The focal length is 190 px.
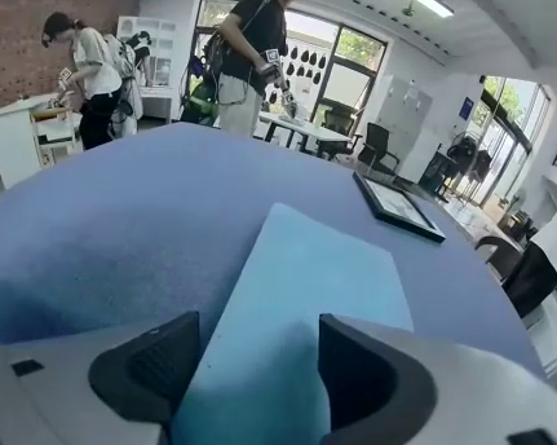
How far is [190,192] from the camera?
216 millimetres

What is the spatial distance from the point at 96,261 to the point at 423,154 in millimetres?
4638

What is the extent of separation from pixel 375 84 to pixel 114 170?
174.49 inches

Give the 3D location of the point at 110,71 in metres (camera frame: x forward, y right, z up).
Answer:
(0.942, -1.264, 1.161)

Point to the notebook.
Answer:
(314,277)

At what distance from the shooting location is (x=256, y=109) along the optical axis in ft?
3.350

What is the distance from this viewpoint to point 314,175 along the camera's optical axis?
37.5 centimetres

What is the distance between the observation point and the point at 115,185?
18.2 cm

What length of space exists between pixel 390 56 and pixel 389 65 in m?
0.179

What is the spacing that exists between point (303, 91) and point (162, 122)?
2.810m

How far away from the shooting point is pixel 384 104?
2.853 metres

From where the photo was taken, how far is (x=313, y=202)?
0.913ft

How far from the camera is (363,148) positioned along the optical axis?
2.880 metres

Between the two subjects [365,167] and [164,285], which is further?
[365,167]

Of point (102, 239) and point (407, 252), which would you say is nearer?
point (102, 239)

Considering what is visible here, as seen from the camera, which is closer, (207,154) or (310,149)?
(207,154)

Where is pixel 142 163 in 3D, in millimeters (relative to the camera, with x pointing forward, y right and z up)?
(238, -196, 85)

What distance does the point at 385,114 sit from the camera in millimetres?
2957
